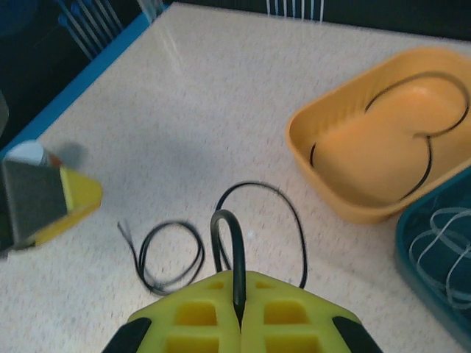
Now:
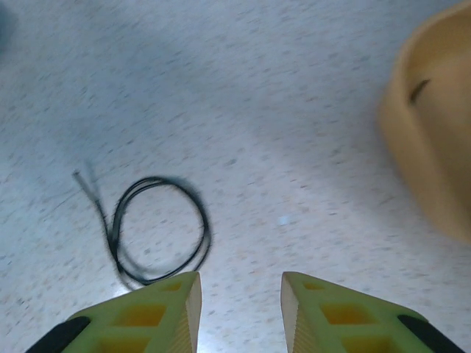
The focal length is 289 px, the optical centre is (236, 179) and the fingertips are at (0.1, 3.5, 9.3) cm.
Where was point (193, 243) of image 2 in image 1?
[193, 259]
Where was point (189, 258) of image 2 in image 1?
[189, 268]
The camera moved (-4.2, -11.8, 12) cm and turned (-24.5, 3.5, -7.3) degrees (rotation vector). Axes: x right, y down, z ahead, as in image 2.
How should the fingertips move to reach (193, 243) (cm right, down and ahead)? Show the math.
In image 1: (193, 259)
Lens distortion: small
With the camera's turn undone = (193, 259) rotated by (24.5, -3.5, 7.3) degrees = (174, 126)
Disparity in y = 126 − 243 = -117 px
Pixels from centre = 126 − 179 = -53 px
Depth = (focal length × move down − pixels from centre × move ahead) ÷ disparity = (289 × (-11.8) − (-53) × 12) ÷ (-117) = (-3410.2 − (-636)) ÷ (-117) = -2774.2 ÷ (-117) = 23.7 cm
Right of the camera = (x − centre x) × depth ÷ focal length = (193 − 236) × 23.7 ÷ 289 = -3.5 cm
Down from the camera = (y − centre y) × depth ÷ focal length = (243 − 179) × 23.7 ÷ 289 = 5.2 cm
Offset = (right, down, depth) − fingertips = (-3.5, 5.2, 23.7) − (0.1, 3.5, 9.3) = (-3.6, 1.7, 14.4) cm
Between the fingers? no
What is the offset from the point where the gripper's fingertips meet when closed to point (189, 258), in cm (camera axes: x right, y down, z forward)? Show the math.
In image 1: (189, 268)
Lens distortion: small
With the camera's turn undone = (189, 268) rotated by (24.5, -3.5, 7.3) degrees = (169, 134)
Disparity in y = 134 − 258 = -124 px
Pixels from centre = 134 − 179 = -45 px
Depth = (focal length × move down − pixels from centre × move ahead) ÷ disparity = (289 × (-11.8) − (-45) × 12) ÷ (-124) = (-3410.2 − (-540)) ÷ (-124) = -2870.2 ÷ (-124) = 23.1 cm
Right of the camera = (x − centre x) × depth ÷ focal length = (189 − 236) × 23.1 ÷ 289 = -3.8 cm
Down from the camera = (y − centre y) × depth ÷ focal length = (258 − 179) × 23.1 ÷ 289 = 6.3 cm
Offset = (right, down, depth) − fingertips = (-3.8, 6.3, 23.1) − (0.1, 3.5, 9.3) = (-3.9, 2.8, 13.8) cm
Between the fingers? no
